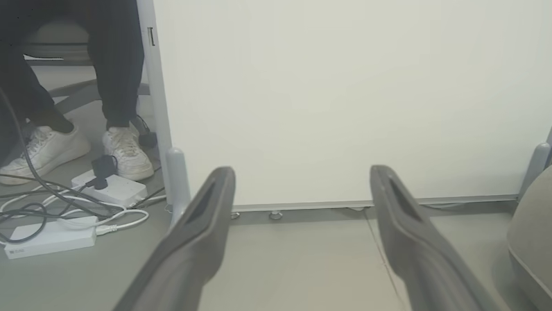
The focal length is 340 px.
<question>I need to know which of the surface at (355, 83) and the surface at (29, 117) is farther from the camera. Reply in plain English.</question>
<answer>The surface at (29, 117) is farther.</answer>
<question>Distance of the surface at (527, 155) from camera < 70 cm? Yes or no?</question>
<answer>No</answer>
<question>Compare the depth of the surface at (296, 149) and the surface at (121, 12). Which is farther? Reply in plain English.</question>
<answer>The more distant is the surface at (121, 12).</answer>
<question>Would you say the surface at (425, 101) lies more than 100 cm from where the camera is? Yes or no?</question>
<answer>No</answer>
